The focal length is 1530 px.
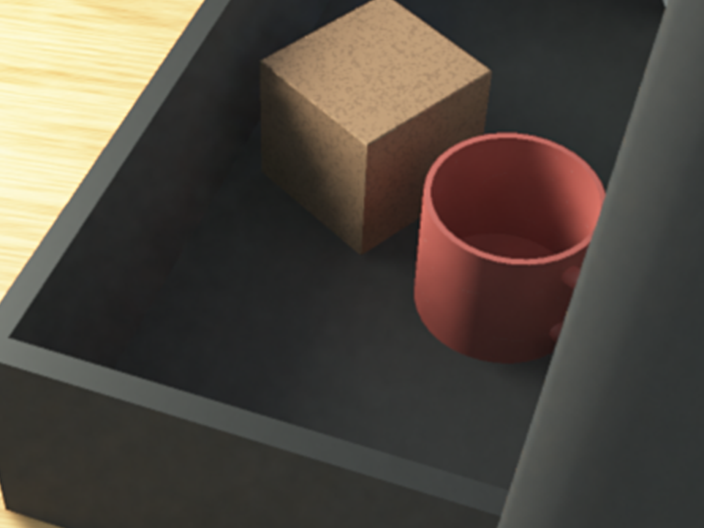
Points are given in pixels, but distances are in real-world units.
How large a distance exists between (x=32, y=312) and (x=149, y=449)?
7.9cm

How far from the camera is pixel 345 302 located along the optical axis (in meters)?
0.820

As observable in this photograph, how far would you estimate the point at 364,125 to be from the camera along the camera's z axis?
2.590ft

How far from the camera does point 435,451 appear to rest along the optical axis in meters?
0.757

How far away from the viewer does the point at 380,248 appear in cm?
84.7

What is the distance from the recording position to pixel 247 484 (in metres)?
0.642

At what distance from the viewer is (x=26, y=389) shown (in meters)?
0.647

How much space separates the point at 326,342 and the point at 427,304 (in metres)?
0.056

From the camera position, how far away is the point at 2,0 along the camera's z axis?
982 millimetres

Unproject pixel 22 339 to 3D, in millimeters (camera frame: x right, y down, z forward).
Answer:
(-141, 32, 663)

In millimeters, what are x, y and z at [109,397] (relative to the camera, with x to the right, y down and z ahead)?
(-99, 55, 629)

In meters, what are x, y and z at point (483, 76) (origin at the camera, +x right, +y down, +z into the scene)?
(0.070, -0.100, 0.819)

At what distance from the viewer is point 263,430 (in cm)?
61.9

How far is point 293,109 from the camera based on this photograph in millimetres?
820
